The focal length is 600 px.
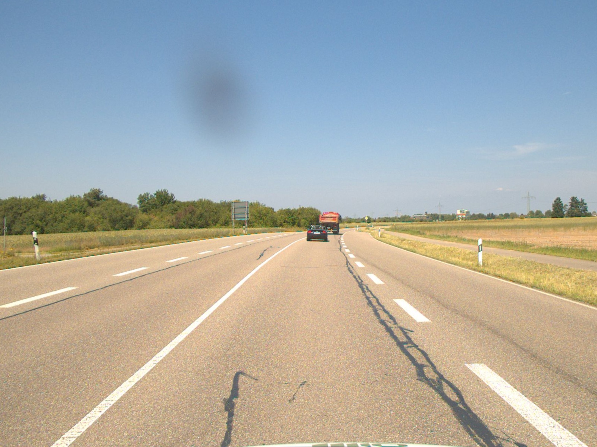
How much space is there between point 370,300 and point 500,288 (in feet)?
13.8

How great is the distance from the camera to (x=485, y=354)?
7049 mm

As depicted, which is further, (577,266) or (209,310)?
(577,266)

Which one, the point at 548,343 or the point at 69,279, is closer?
the point at 548,343

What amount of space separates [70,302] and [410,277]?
31.0ft

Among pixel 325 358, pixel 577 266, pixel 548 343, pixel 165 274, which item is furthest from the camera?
pixel 577 266

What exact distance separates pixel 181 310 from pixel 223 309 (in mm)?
719

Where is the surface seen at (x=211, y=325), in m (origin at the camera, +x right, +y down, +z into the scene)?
(-1.29, 1.45, 9.01)

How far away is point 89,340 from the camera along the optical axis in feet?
26.1

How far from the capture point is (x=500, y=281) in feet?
54.3

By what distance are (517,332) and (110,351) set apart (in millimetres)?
5537

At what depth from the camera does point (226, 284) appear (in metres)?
15.1

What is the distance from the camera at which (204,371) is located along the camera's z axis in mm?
6198

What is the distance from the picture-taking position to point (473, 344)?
770cm

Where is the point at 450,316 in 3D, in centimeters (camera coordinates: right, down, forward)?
(258, 151, 1014)

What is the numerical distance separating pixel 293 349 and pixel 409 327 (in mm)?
2385

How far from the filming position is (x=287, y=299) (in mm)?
12176

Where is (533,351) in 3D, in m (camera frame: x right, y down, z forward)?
(2.91, 1.51, 7.33)

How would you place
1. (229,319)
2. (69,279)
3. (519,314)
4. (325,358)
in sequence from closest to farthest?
1. (325,358)
2. (229,319)
3. (519,314)
4. (69,279)

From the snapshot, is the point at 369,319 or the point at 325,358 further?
the point at 369,319

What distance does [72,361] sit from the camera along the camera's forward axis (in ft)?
22.2

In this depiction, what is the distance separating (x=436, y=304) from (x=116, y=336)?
624cm

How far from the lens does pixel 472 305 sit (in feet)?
37.6
